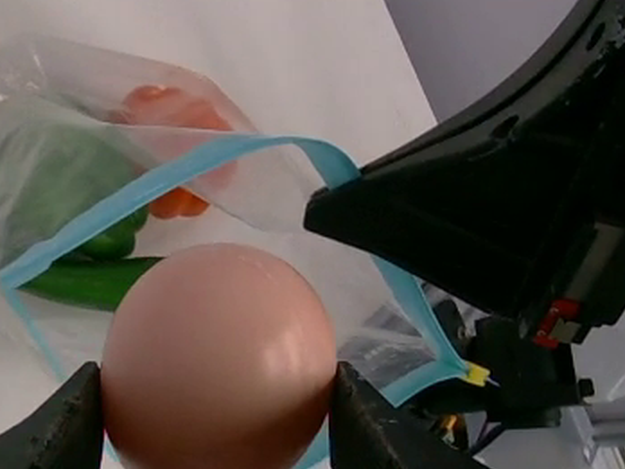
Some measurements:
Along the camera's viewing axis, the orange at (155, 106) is 42 centimetres out.
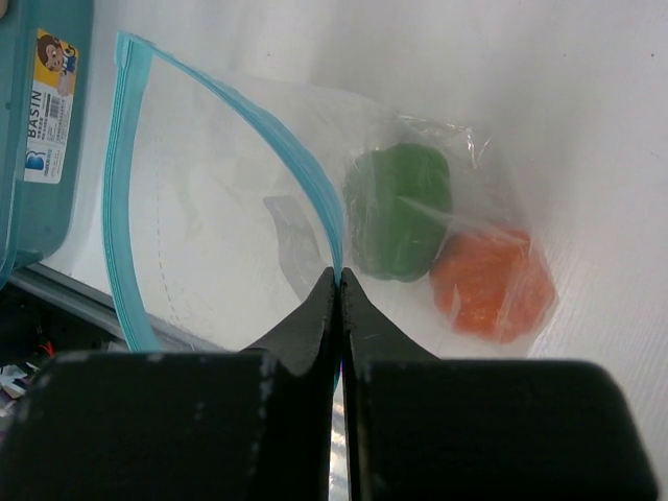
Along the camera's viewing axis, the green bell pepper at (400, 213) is 32 centimetres out.
